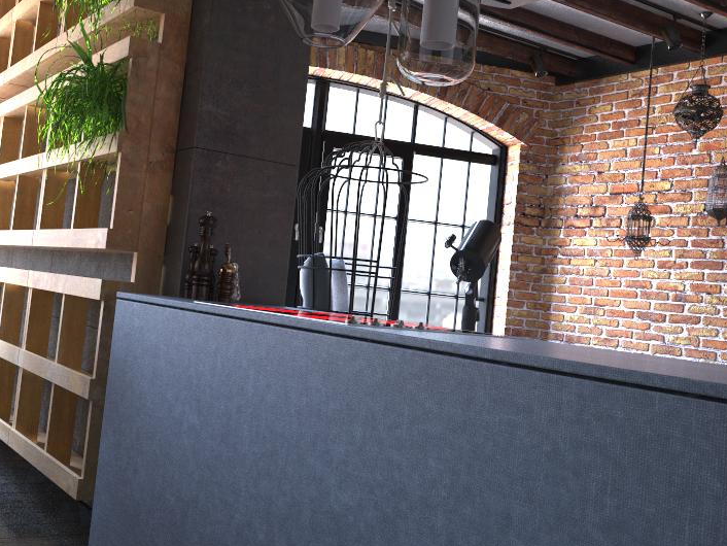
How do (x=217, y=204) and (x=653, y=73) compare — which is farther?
(x=653, y=73)

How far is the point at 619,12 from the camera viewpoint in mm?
5195

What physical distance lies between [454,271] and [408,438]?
3997 millimetres

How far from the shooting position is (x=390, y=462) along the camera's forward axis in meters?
1.64

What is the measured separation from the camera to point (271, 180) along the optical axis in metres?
3.18

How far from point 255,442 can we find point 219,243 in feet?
3.80

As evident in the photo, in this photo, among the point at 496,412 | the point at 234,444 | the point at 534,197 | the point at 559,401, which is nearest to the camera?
the point at 559,401

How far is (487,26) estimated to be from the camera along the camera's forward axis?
5.90 meters

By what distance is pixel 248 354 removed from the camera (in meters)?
2.12

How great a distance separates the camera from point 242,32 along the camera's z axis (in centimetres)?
309

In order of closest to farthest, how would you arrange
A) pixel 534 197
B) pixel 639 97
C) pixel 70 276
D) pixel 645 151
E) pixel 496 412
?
pixel 496 412 → pixel 70 276 → pixel 645 151 → pixel 639 97 → pixel 534 197

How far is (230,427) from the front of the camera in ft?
7.07

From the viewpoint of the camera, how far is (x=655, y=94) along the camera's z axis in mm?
5959

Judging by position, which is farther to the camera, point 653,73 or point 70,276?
point 653,73

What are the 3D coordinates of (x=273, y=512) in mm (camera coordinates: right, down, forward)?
(-192, 507, 1953)

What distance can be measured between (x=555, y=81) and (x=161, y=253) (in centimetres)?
430

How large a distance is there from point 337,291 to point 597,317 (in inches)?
85.3

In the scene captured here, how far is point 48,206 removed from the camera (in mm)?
3786

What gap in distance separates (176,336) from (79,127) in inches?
39.5

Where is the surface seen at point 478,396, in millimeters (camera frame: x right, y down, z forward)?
(182, 195, 1469)

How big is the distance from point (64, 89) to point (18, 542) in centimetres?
151

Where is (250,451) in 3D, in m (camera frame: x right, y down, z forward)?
(-0.25, 0.40, 2.06)

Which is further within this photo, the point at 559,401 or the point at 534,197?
the point at 534,197
